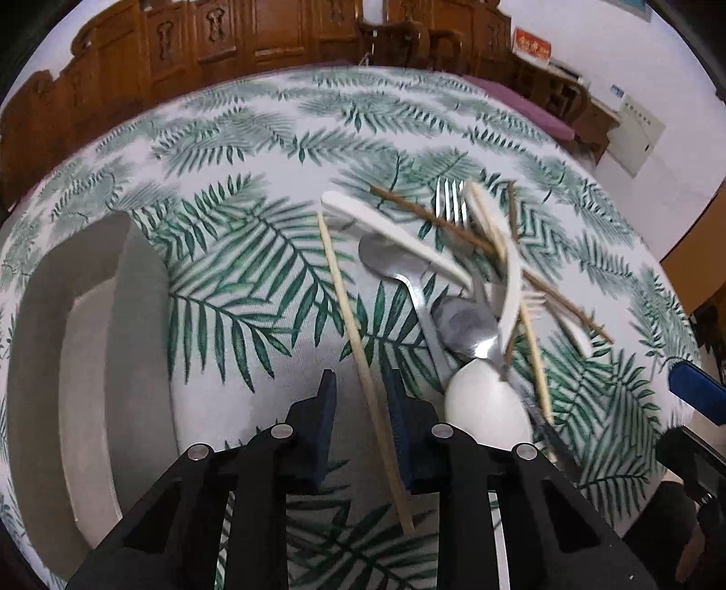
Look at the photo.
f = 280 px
Question: From where this photo was taken, how far away is the spot at pixel (x=315, y=357)?
1) 138 millimetres
2) 96 millimetres
Answer: 1

Question: What's the distance from my viewpoint to the spot at pixel (x=541, y=334)?
1) 109 millimetres
2) 77 millimetres
3) 216 millimetres
4) 153 millimetres
Answer: 4

Question: Roughly how far is the spot at pixel (x=252, y=272) from the spot at pixel (x=400, y=341) in the actual scene?
1) 49 millimetres
2) 97 millimetres
Answer: 2

Question: distance from the spot at pixel (x=315, y=357) to the spot at pixel (x=339, y=371), in millimeters?
Answer: 14 millimetres

